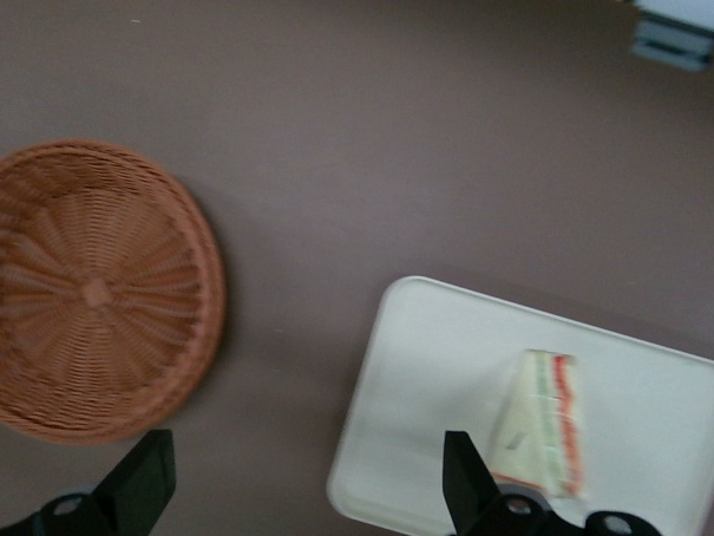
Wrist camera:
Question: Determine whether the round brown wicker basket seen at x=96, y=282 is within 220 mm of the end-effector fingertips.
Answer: no

